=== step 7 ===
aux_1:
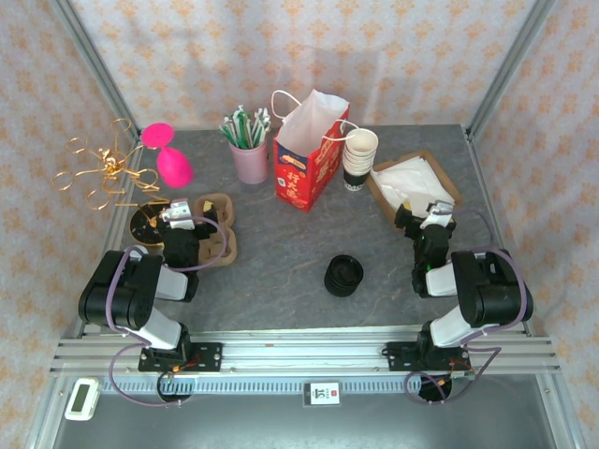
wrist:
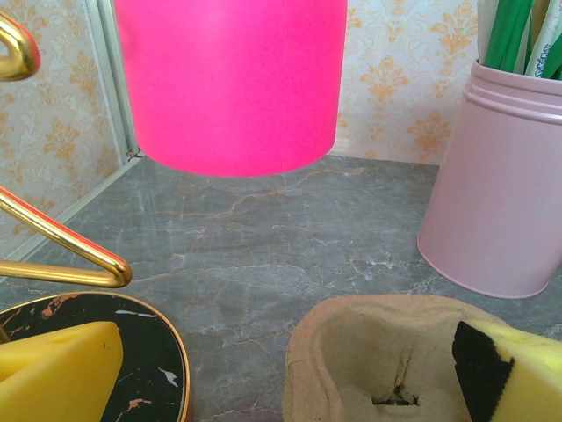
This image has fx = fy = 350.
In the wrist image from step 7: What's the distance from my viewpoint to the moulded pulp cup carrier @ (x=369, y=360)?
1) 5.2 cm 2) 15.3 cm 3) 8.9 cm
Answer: 2
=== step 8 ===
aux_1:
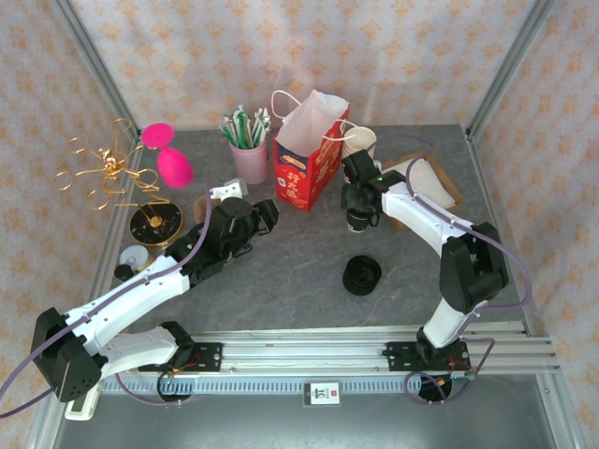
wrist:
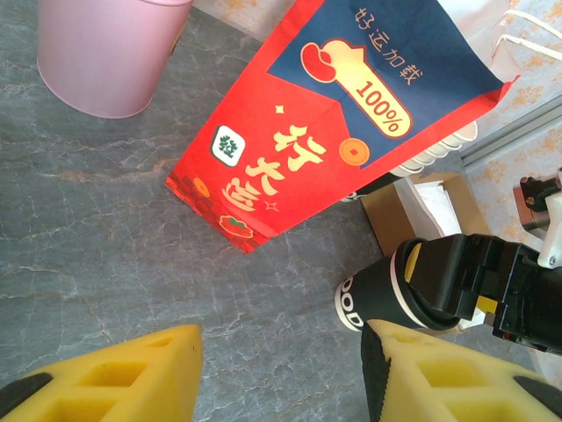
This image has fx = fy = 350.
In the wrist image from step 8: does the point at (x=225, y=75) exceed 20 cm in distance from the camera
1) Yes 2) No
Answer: 1
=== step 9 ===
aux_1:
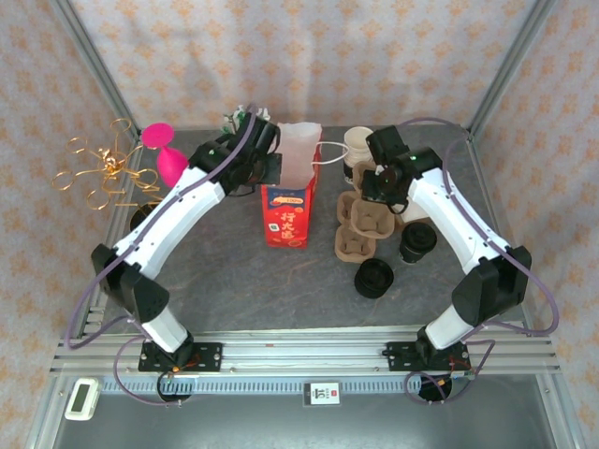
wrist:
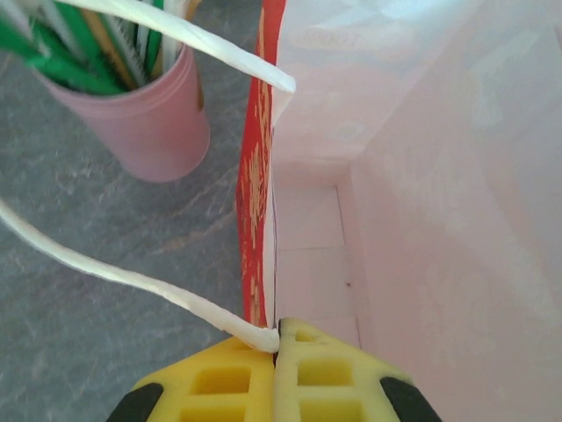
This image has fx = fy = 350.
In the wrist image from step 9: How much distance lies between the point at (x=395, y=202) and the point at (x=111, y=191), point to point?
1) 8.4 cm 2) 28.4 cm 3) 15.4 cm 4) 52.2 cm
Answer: 2
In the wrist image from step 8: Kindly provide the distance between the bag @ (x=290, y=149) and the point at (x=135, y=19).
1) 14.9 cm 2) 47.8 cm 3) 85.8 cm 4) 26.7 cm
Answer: 1
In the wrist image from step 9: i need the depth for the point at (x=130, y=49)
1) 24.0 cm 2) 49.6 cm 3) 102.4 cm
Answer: 1
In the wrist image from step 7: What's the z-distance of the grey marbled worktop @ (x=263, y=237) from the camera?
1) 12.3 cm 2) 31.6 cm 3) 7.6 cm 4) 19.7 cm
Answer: 2
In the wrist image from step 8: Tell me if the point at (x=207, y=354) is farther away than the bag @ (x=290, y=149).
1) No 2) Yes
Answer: 2
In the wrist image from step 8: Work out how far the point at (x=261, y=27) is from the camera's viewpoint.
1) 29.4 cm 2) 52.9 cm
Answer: 2
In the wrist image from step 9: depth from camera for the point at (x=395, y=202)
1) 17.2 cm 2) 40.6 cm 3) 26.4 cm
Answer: 3
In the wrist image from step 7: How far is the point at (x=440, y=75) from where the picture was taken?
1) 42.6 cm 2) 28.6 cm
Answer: 1
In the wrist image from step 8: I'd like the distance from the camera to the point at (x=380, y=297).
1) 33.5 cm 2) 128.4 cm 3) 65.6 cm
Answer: 1
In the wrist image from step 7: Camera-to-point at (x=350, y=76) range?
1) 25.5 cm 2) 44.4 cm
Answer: 2
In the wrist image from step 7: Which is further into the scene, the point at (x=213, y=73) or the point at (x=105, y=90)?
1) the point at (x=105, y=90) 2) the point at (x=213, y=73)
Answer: 1
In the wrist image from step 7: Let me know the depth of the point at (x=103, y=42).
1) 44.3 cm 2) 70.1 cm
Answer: 1
